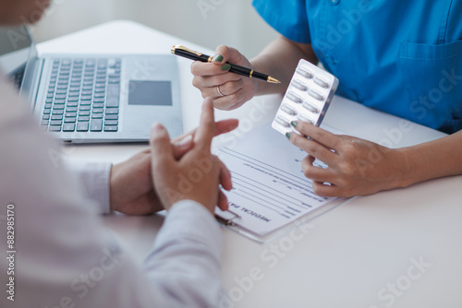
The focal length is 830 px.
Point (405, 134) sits 105.3 cm from the camera.
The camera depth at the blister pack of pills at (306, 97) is 94.3 cm.
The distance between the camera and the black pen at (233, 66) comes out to 102.6 cm.
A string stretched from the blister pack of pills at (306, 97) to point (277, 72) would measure 21.9 cm.
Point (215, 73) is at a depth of 103.4 cm.
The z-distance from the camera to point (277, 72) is 115.6 cm.
